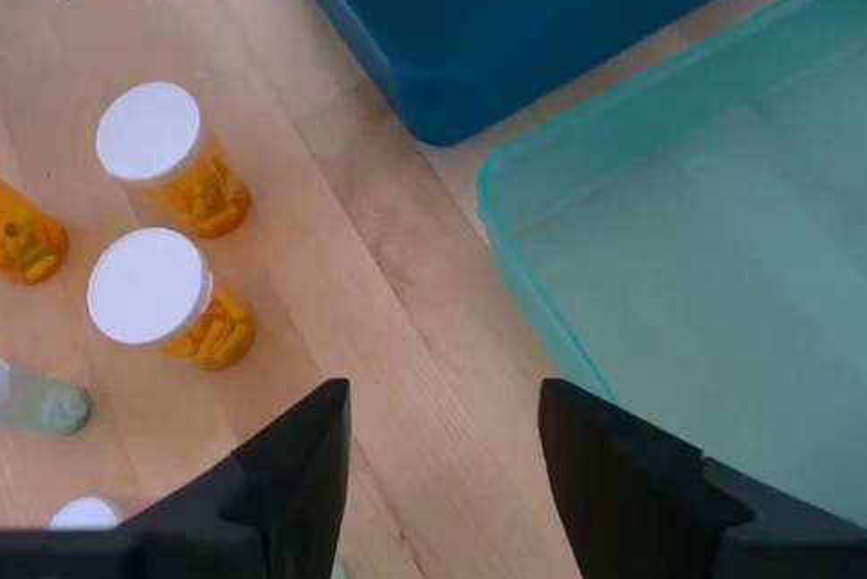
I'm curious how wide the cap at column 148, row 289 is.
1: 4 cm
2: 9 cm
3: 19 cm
1: 4 cm
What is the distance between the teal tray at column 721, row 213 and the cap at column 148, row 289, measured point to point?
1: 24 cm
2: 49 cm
1: 24 cm
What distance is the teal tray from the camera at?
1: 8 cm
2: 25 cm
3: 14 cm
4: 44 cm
2: 25 cm
